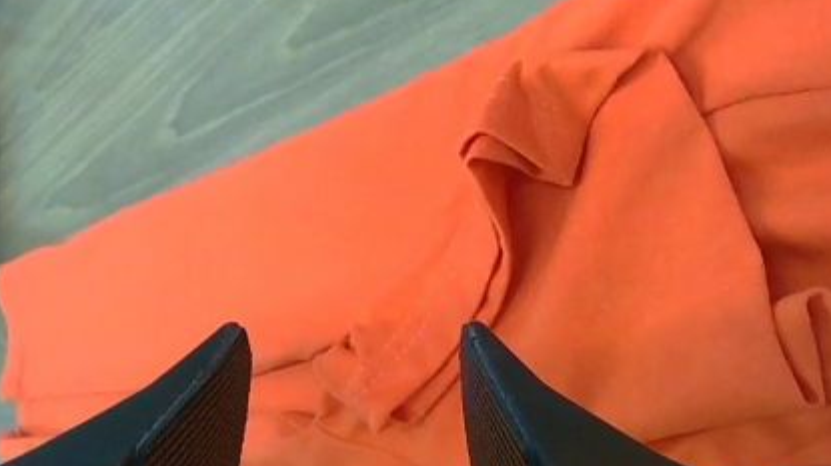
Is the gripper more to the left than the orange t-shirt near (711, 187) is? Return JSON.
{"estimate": true}
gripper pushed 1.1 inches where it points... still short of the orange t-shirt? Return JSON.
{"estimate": true}
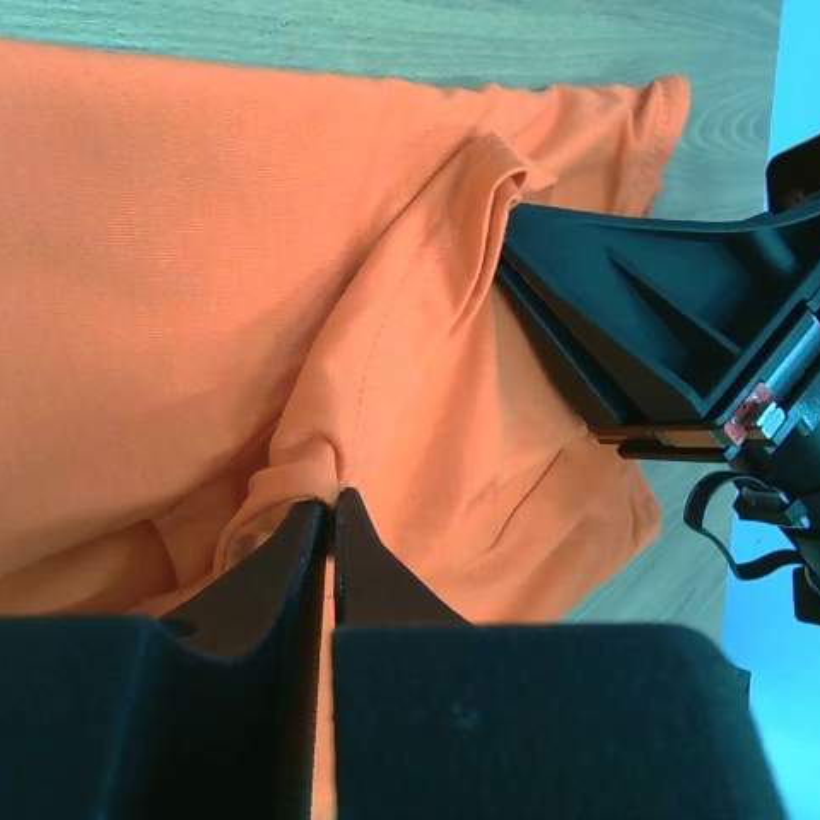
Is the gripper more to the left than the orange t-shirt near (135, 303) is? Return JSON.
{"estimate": false}
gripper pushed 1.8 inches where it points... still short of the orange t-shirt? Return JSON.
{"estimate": false}
